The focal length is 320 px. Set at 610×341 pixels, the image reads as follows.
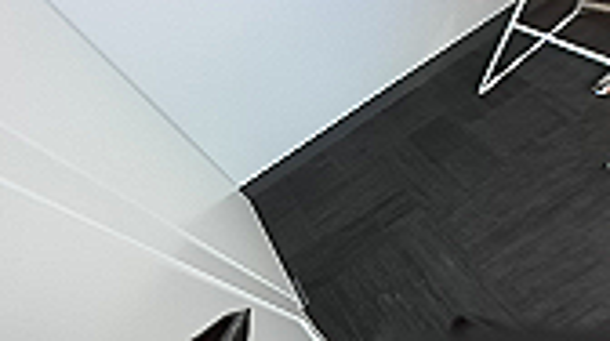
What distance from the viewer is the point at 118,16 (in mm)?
815

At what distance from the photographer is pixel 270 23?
1010mm

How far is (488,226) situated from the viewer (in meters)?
1.05

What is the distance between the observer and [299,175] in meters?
1.39

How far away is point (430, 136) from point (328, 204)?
0.51 meters

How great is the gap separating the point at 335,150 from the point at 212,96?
0.59 meters

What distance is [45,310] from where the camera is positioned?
0.36 m

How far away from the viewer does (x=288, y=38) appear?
1.06 metres

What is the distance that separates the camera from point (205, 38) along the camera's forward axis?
949 millimetres

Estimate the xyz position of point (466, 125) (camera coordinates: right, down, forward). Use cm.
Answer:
(68.5, -19.4, 127.1)

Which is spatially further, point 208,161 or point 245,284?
point 208,161

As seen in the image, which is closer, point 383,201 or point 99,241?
point 99,241

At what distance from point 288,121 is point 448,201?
667 millimetres

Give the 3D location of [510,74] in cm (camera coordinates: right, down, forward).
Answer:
(90.3, -41.9, 133.0)

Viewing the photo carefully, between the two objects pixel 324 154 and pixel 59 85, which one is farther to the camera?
pixel 324 154

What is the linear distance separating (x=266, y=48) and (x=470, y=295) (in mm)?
1013

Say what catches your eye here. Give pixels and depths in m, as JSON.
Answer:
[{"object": "white door panel", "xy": [99, 208], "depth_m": 0.528}]

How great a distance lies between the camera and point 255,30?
1.00 metres
